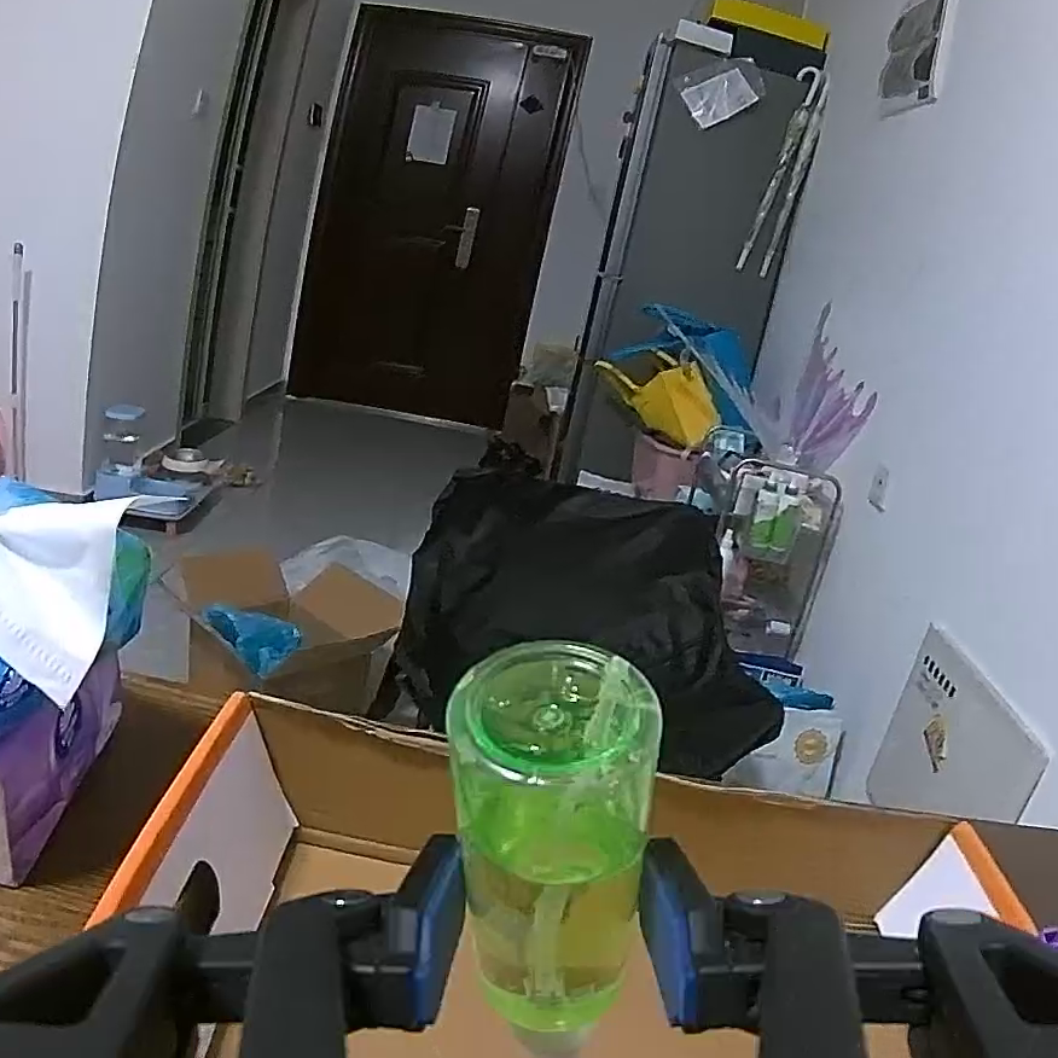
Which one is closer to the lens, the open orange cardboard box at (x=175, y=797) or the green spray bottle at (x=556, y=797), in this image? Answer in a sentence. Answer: In the depth comparison of the open orange cardboard box at (x=175, y=797) and the green spray bottle at (x=556, y=797), the closer one is the green spray bottle.
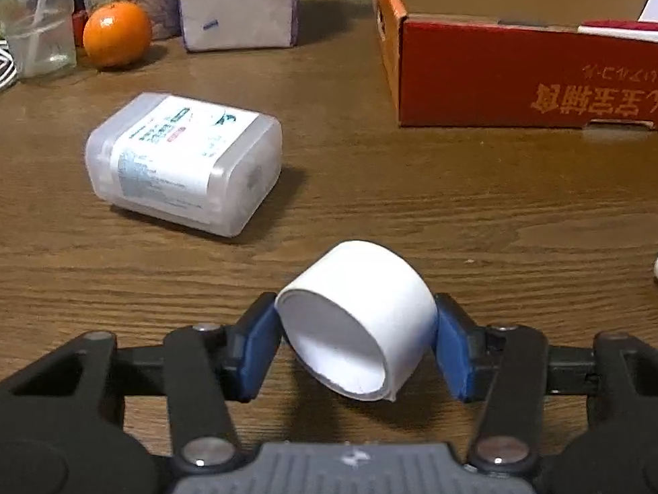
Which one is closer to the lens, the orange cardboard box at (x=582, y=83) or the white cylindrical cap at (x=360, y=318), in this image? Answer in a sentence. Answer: In the depth comparison of the orange cardboard box at (x=582, y=83) and the white cylindrical cap at (x=360, y=318), the closer one is the white cylindrical cap.
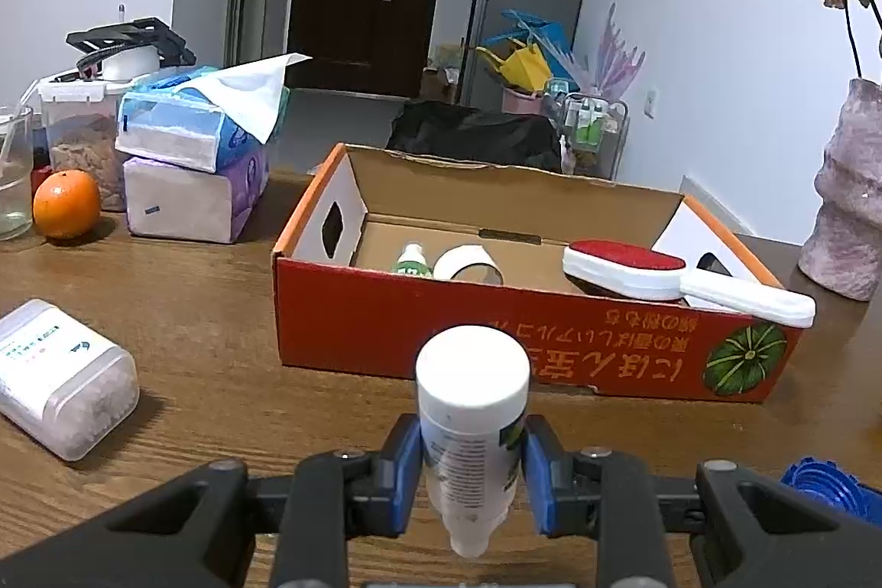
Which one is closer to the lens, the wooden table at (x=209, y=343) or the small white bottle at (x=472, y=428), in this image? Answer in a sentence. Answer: In the depth comparison of the wooden table at (x=209, y=343) and the small white bottle at (x=472, y=428), the closer one is the small white bottle.
